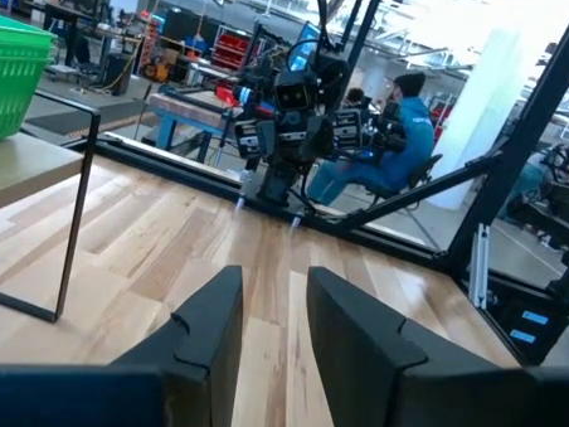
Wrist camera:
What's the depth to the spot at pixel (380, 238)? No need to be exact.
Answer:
82 cm.
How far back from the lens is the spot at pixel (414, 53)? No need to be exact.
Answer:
417 cm.
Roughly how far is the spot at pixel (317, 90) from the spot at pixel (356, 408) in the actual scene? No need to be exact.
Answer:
65 cm.
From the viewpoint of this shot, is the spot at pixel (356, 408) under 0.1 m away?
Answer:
Yes.
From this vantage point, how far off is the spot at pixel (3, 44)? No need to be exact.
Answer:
20 cm.
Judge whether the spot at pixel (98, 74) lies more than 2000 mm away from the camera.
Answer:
Yes.
